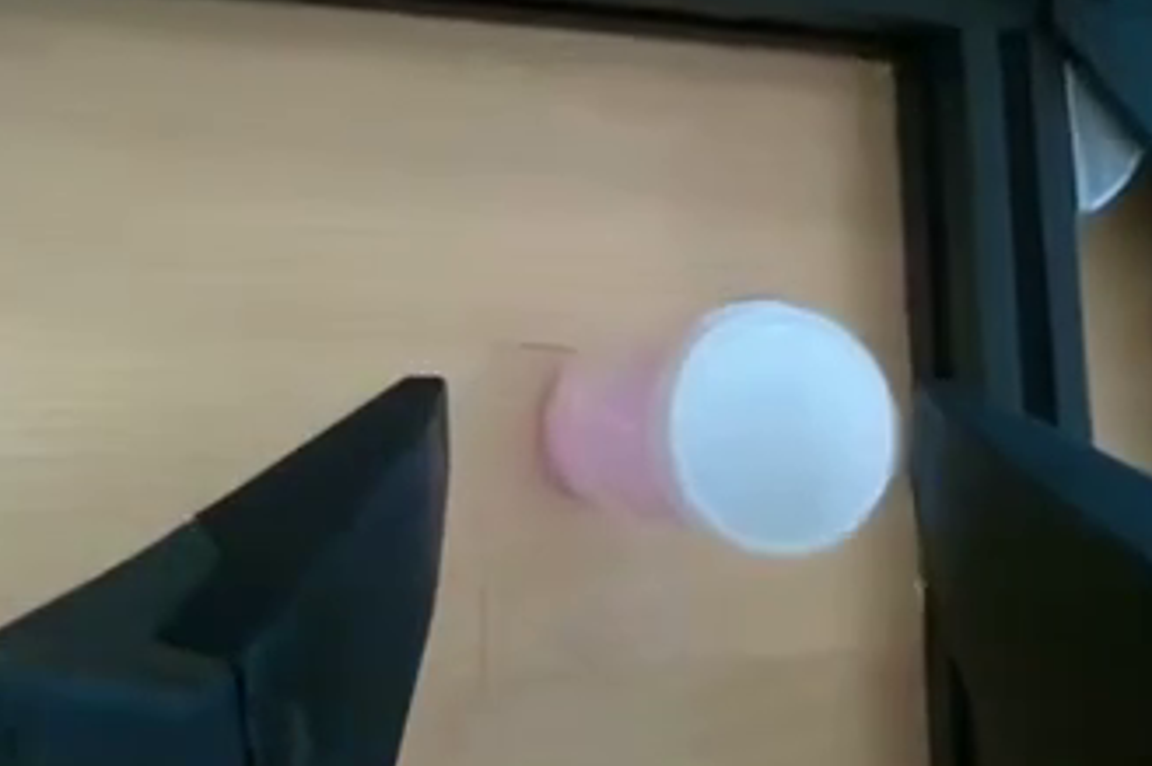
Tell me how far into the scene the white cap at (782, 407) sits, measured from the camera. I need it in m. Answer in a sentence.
Along the camera's viewing axis, the white cap at (782, 407) is 0.124 metres out.
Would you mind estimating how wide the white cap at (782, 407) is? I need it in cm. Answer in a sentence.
To fit around the white cap at (782, 407), the fingers should spread 2.7 centimetres.
